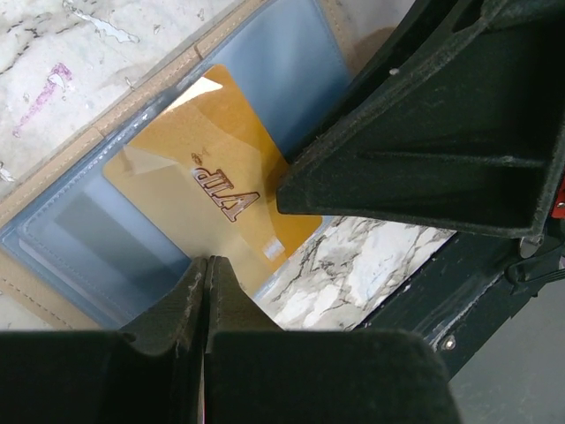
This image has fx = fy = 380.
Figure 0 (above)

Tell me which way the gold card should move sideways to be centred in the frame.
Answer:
Right.
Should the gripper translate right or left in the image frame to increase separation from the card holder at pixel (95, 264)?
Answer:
Right.
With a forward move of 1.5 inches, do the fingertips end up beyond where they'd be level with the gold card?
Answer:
Yes.
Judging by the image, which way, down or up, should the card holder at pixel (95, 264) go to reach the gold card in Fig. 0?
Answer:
Up.
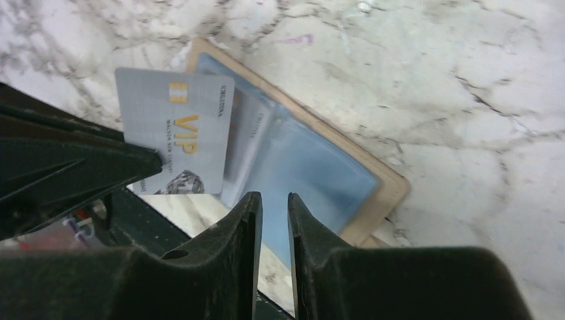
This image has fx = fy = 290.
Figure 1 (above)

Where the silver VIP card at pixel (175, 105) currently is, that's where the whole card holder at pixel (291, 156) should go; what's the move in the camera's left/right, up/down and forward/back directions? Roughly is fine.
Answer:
Left: 2 inches / up: 1 inch / back: 1 inch.
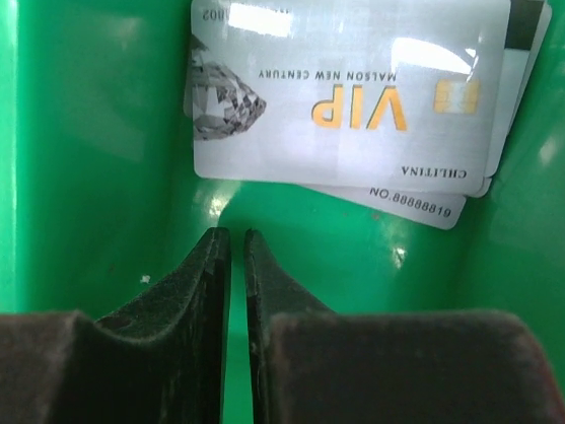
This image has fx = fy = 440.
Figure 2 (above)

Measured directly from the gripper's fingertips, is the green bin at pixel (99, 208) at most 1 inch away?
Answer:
No.
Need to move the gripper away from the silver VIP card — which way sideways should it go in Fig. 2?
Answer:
Left.
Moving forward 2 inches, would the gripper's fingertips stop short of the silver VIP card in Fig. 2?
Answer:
No.
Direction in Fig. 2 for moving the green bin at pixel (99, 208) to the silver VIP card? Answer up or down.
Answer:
Up.
